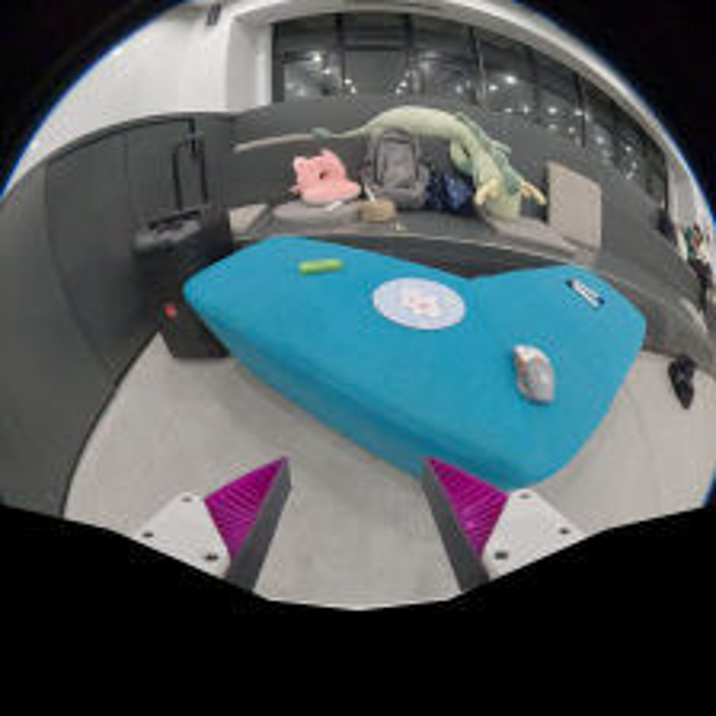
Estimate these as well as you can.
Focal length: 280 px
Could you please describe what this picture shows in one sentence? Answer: A two-fingered gripper faces a blue padded seat with a few small items on it, while bags and plush toys rest on a grey bench behind.
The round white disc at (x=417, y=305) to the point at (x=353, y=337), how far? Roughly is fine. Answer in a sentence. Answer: The 3D distance between the round white disc at (x=417, y=305) and the point at (x=353, y=337) comes to 17 centimetres.
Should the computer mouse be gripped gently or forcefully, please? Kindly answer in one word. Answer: Gently
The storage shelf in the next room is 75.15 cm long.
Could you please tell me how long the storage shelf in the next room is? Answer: 75.15 cm
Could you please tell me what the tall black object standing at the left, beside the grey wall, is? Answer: It is a black wheeled case or speaker with a raised pull handle.
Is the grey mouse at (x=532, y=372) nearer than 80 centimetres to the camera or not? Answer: yes
